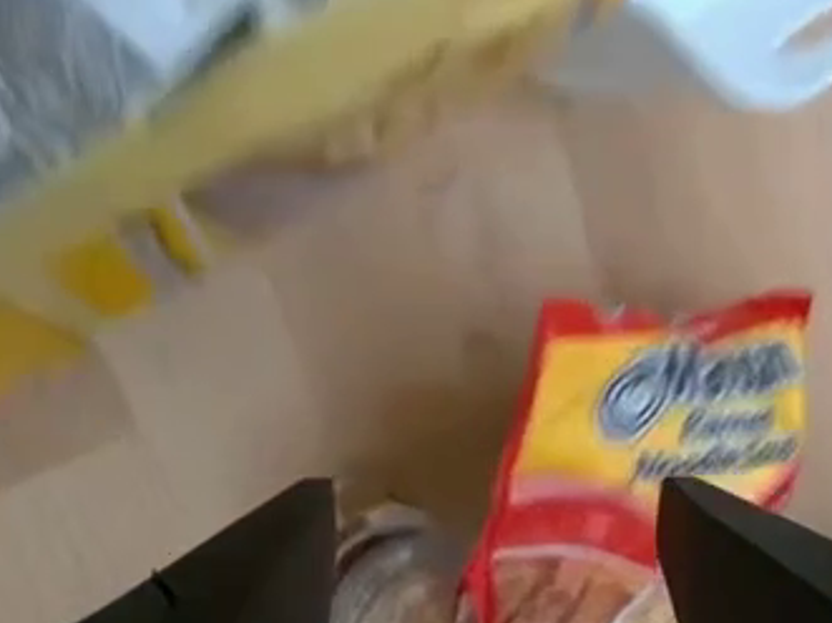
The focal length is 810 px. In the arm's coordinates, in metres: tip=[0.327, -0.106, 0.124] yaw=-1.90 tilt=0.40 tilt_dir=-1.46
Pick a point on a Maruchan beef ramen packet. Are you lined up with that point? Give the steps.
Maruchan beef ramen packet: at (659, 398)
Where the gripper would land: (290, 351)
Offset right in the image ≈ 0.084 m
Offset up in the image ≈ -0.008 m
Image right, in the arm's axes = (cos(yaw), sin(yaw)) = (cos(-1.90), sin(-1.90)) = (-0.323, -0.946)
Image up, in the arm's axes = (-sin(yaw), cos(yaw)) = (0.946, -0.323)
Move = offset right × image right + offset up × image up = 0.084 × (-0.323, -0.946) + (-0.008) × (0.946, -0.323) = (-0.035, -0.077) m
New position = tip + move = (0.327, -0.106) + (-0.035, -0.077) = (0.292, -0.183) m
Distance to move = √((-0.035)² + (-0.077)²) = 0.085 m
Lined up (within 0.02 m)? 0.085 ≥ 0.02, so no
